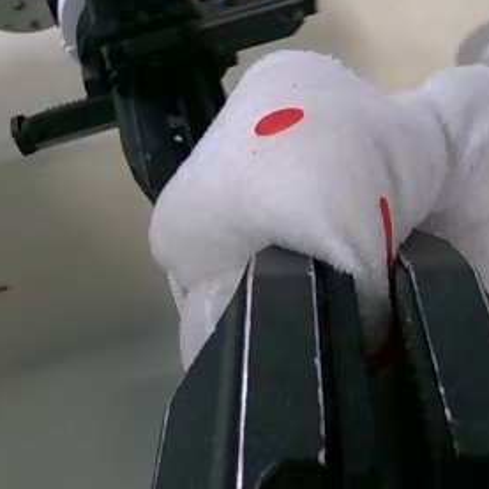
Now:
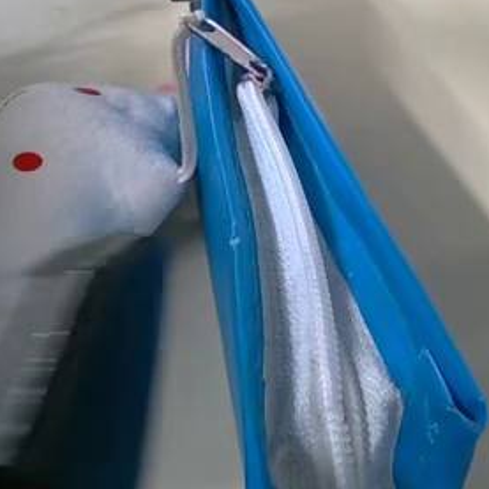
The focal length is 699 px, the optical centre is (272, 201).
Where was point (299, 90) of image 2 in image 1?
hidden
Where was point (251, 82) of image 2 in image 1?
hidden
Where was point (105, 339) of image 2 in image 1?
on the gripper
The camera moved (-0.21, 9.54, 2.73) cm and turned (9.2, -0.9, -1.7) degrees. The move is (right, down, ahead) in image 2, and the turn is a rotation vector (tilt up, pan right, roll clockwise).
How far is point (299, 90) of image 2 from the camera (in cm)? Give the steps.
Same point in image 1: hidden, so can't triangulate
Depth ≈ 13.1 cm
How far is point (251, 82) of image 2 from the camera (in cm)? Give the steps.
Same point in image 1: hidden, so can't triangulate
Depth ≈ 13.6 cm
